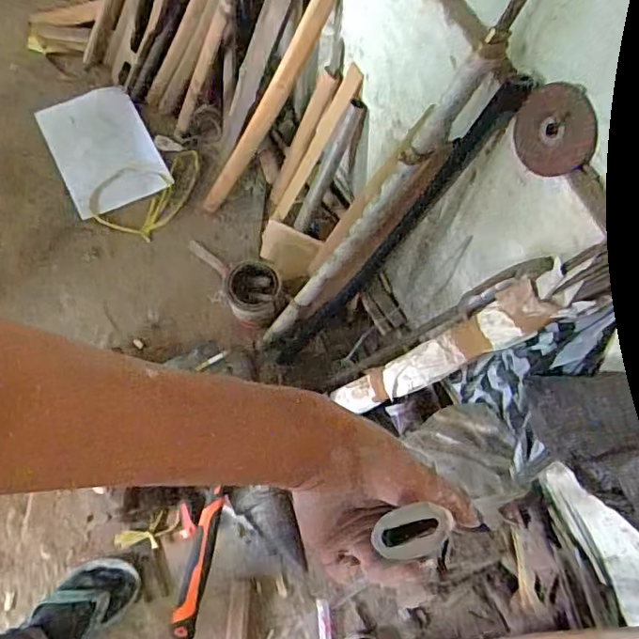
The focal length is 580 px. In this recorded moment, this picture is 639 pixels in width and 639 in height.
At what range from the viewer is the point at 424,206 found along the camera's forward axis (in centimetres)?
86.2

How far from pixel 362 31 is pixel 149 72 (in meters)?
0.629

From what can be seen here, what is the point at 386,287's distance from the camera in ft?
4.074

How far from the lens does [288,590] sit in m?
1.043

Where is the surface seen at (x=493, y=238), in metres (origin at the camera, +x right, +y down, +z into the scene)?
(0.253, -0.118, 0.849)

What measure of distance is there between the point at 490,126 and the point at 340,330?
0.578 metres

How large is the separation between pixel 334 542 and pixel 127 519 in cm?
84.0

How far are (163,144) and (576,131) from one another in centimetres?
102.1

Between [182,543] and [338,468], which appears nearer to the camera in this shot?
[338,468]

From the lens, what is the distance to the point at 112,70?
143.1 centimetres

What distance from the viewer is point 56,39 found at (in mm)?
1475

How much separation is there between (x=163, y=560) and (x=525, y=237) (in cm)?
82.0

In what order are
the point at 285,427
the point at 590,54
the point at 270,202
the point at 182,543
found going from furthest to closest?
1. the point at 270,202
2. the point at 182,543
3. the point at 590,54
4. the point at 285,427

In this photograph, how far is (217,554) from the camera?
3.444 ft

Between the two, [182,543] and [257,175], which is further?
[257,175]

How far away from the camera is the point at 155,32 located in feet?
4.374

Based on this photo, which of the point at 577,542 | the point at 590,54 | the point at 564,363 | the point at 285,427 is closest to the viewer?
the point at 285,427

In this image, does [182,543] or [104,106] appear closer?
[182,543]

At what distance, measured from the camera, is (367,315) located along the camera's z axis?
1.237m

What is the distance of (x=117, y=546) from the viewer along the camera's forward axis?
1051 millimetres

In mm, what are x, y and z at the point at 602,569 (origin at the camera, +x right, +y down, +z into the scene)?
(433, 382, 892)

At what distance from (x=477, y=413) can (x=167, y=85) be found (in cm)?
101.9

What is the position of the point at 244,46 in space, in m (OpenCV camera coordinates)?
(-0.158, -0.577, 1.235)
